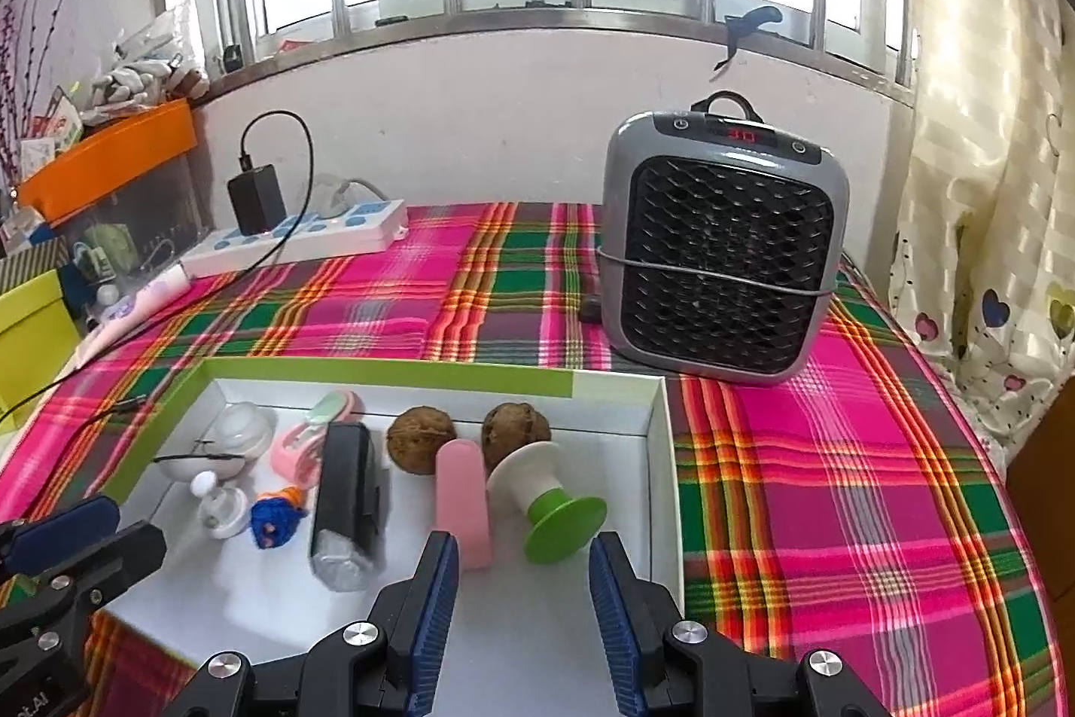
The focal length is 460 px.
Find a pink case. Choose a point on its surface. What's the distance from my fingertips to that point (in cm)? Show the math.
Where the fingertips would meet: at (523, 555), depth ≈ 12.9 cm
Pink case: at (461, 502), depth ≈ 15.9 cm
Forward = object depth - fingertip depth = 15.9 - 12.9 = 3.0 cm
Right of the fingertips ≈ -2.1 cm
Down from the fingertips ≈ -1.1 cm
Straight-line distance = √(forward² + right² + down²) = √(3.0² + (-2.1)² + (-1.1)²) = 3.8 cm
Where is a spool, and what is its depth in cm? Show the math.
Position in the image: (524, 479)
Opposite edges: (517, 450), (578, 550)
Size in the image = √((578 - 517)² + (550 - 450)²) = 117 px
Real size ≈ 4.2 cm
Distance from the camera = focal length · real size / size in the image = 460 · 4.2 / 117 = 16.5 cm
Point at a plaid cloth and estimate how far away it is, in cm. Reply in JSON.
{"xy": [846, 516], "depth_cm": 16.9}
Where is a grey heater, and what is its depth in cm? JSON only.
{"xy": [720, 213], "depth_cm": 16.9}
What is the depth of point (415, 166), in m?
0.481
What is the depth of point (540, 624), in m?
0.148
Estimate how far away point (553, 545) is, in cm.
15.7
